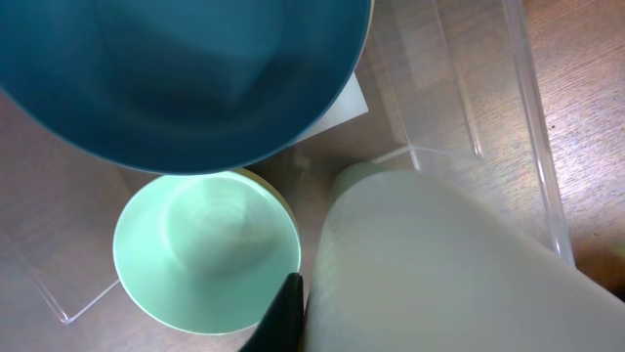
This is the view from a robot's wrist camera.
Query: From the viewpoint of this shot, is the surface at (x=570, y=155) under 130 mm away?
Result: nope
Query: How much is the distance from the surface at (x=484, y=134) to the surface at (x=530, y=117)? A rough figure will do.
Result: 42 mm
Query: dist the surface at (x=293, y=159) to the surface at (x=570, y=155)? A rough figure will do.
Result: 248 mm
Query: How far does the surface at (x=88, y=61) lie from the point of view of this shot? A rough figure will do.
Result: 198 mm
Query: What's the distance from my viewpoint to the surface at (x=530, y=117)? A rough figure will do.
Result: 270 mm
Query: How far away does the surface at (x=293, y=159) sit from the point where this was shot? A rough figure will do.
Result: 265 mm
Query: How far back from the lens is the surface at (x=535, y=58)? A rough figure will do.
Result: 258 mm
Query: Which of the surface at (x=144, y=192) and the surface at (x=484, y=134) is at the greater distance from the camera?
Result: the surface at (x=484, y=134)
